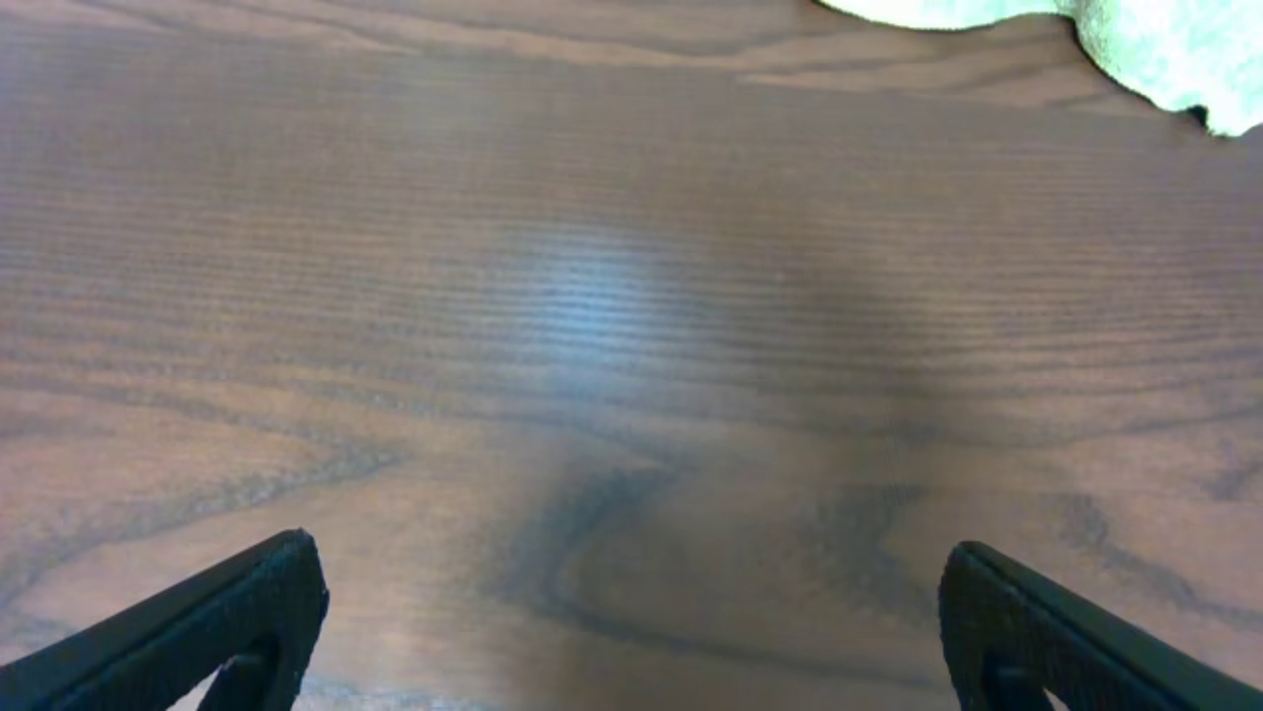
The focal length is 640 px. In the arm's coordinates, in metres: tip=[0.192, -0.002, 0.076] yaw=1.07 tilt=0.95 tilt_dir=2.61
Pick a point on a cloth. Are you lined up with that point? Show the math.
Cloth: at (1177, 48)
Spot straight below the gripper: (607, 646)
Offset right in the picture ≈ 0.248 m
Offset up in the picture ≈ 0.246 m
Picture right, in the arm's axes = (cos(yaw), sin(yaw)) = (cos(1.07), sin(1.07)) = (0.480, 0.877)
Picture up, in the arm's axes = (-sin(yaw), cos(yaw)) = (-0.877, 0.480)
Move = offset right × picture right + offset up × picture up = 0.248 × (0.480, 0.877) + 0.246 × (-0.877, 0.480) = (-0.097, 0.336) m
Target = tip + move = (0.192, -0.002) + (-0.097, 0.336) = (0.095, 0.334) m
Distance to move = √((-0.097)² + 0.336²) = 0.350 m
Lined up (within 0.02 m)? 0.350 ≥ 0.02, so no
